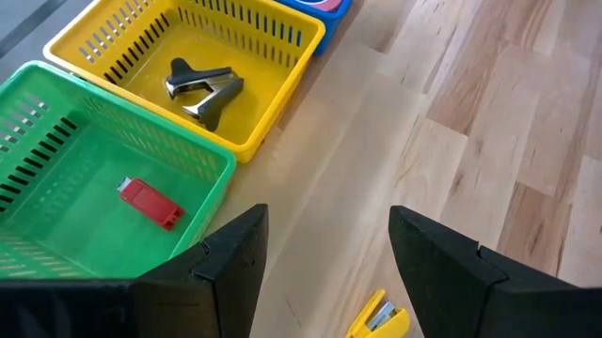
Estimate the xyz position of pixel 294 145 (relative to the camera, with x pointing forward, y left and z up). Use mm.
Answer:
(242, 7, 21)

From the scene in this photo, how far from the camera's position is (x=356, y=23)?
29.0cm

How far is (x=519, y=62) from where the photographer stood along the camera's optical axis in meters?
0.282

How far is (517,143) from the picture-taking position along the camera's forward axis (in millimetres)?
251

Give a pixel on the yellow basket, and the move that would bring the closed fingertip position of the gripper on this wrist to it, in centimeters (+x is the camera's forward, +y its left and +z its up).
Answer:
[283, 29], offset (12.1, 2.5, 12.7)

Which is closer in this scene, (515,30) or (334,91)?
(334,91)

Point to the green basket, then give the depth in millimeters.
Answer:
(56,123), 216 millimeters

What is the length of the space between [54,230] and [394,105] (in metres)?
0.273

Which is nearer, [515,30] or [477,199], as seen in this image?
[477,199]

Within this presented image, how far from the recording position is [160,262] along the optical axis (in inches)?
8.06

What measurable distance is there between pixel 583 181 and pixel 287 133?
24.0 centimetres

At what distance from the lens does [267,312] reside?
0.198 meters

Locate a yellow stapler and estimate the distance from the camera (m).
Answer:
[381,320], 0.191 m

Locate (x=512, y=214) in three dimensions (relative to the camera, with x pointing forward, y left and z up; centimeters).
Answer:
(22.9, -15.8, -3.3)

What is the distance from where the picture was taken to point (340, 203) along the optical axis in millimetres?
226

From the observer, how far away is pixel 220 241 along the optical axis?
2.98 inches

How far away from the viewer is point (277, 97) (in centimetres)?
19.1

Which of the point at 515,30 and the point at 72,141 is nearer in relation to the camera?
the point at 72,141

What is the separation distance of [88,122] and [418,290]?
25.5 centimetres

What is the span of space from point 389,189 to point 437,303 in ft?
0.529
